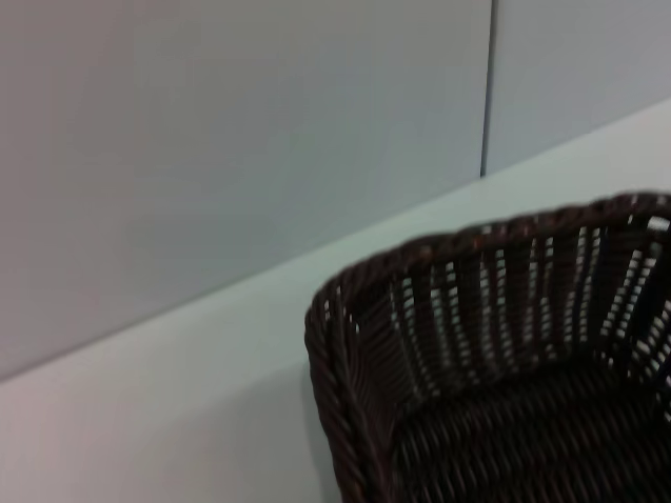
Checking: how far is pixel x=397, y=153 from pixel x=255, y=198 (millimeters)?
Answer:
119 millimeters
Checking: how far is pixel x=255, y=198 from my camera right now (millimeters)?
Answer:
478 millimeters
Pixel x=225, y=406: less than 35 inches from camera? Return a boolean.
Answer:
true
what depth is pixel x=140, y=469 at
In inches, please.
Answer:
16.9 inches
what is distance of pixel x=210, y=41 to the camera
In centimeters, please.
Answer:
37.6 centimeters
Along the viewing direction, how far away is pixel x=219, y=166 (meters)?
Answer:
0.443 meters
